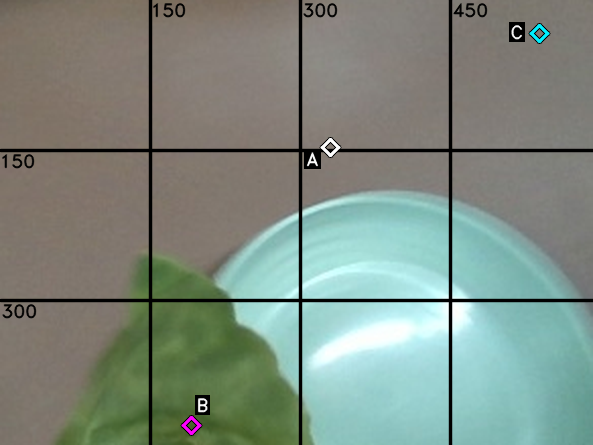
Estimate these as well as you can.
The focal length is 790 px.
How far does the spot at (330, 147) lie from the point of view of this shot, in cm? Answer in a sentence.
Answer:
It's roughly 40.6 cm from the lens.
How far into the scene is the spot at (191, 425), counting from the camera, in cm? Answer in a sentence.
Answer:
The camera is 15.8 cm from the spot at (191, 425).
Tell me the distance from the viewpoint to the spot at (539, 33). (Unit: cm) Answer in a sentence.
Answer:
The spot at (539, 33) sits about 45.0 cm away.
